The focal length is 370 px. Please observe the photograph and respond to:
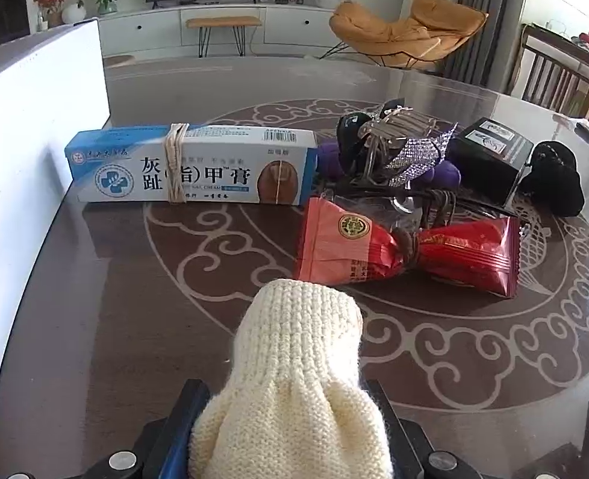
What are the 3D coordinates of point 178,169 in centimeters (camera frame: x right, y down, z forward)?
(-6.7, -4.2, 20.8)

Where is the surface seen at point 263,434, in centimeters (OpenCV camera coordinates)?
(-0.7, 4.6, 8.0)

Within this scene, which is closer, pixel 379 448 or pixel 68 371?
pixel 379 448

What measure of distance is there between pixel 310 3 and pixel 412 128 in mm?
2940

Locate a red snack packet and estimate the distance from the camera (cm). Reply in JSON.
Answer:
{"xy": [395, 256], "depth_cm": 18.0}

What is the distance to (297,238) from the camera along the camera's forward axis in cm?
21.2

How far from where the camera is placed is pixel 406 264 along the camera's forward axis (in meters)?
0.18

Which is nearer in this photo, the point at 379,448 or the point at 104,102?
the point at 379,448

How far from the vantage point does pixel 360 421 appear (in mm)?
82

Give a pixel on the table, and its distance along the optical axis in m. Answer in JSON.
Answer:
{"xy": [498, 431], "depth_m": 0.131}

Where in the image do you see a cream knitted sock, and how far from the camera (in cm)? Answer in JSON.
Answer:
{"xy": [288, 449], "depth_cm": 7.6}

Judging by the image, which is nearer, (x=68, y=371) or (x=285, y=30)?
(x=68, y=371)

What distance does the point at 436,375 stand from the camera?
0.15m

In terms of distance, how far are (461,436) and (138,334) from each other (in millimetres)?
149

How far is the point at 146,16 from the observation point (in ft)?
7.43

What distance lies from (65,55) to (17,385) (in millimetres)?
223

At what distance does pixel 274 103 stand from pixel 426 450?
0.36 m

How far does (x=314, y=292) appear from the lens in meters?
0.13

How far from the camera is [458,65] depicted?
232.5 cm

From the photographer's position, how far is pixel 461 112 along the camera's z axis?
1.481 feet
